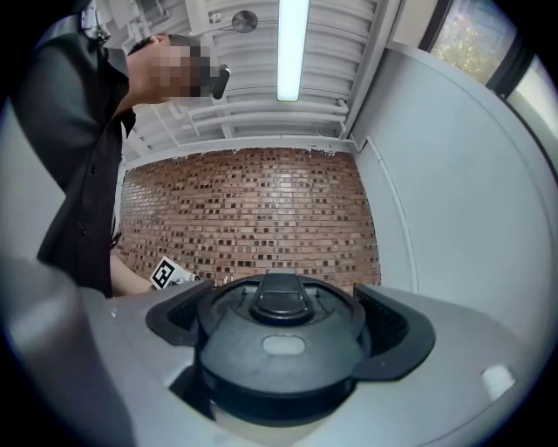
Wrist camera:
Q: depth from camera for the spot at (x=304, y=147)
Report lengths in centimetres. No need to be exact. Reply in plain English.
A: The distance from the camera to the spot at (x=304, y=147) is 152 centimetres.
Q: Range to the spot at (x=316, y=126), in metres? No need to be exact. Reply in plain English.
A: In camera coordinates, the spot at (x=316, y=126) has a depth of 1.62 metres.
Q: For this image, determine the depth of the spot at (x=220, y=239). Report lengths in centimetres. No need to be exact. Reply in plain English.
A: Looking through the camera, the spot at (x=220, y=239) is about 113 centimetres away.
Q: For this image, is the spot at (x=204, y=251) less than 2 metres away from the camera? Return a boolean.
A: true
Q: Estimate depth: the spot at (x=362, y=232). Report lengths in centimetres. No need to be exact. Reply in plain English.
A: The estimated depth of the spot at (x=362, y=232) from the camera is 118 centimetres.
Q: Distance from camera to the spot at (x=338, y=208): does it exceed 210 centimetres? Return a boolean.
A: false
